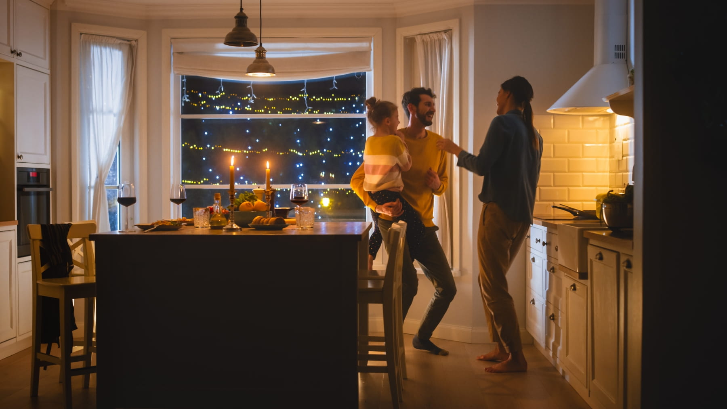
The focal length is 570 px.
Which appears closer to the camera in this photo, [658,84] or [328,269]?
[658,84]

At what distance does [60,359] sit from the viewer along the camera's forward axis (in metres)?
2.85

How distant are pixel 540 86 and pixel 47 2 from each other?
12.4ft

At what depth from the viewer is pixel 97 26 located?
452 cm

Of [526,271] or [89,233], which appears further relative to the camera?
[526,271]

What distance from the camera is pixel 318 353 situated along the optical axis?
2.55m

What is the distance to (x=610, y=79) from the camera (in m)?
3.45

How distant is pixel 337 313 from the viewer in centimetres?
253

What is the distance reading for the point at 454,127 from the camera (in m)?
4.36

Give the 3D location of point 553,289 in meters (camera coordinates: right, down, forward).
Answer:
(1.10, 0.49, 3.29)

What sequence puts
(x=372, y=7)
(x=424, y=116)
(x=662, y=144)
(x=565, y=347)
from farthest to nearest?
(x=372, y=7)
(x=424, y=116)
(x=565, y=347)
(x=662, y=144)

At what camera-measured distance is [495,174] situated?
3266 millimetres

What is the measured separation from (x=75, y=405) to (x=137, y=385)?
20.0 inches

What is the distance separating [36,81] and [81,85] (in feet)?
1.19

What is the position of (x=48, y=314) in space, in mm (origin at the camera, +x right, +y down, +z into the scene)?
(-1819, 636, 3281)

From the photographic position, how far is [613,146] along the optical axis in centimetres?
395

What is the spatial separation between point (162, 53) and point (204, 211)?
2320 mm

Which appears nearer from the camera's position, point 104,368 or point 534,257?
point 104,368

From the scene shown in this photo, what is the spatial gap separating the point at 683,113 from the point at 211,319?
82.0 inches

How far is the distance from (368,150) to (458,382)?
1.45 m

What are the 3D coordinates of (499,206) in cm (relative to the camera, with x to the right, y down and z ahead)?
(77, 1, 325)

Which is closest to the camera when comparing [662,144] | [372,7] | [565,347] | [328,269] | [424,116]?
[662,144]

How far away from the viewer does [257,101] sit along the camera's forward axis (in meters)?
4.91
